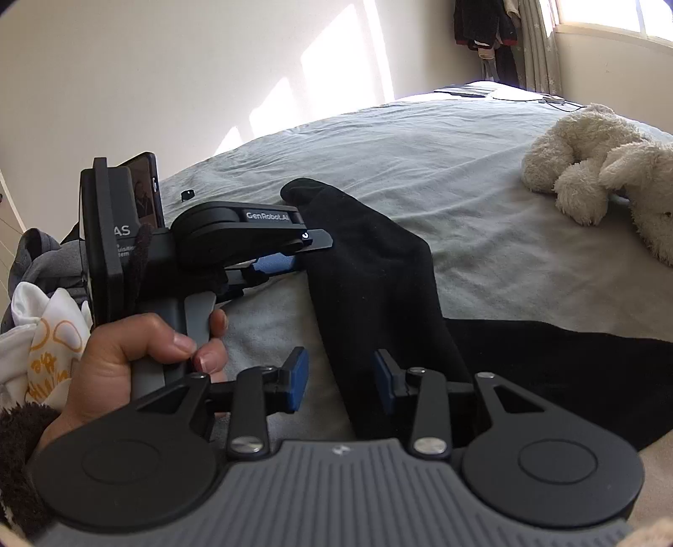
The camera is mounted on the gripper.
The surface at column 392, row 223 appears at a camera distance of 27.2 centimetres.
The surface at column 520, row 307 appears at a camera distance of 18.9 centimetres.
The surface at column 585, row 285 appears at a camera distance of 18.5 centimetres.
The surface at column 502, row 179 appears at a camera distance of 34.2 centimetres.
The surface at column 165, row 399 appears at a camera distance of 7.0 centimetres.
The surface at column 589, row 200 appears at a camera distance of 22.4 centimetres.
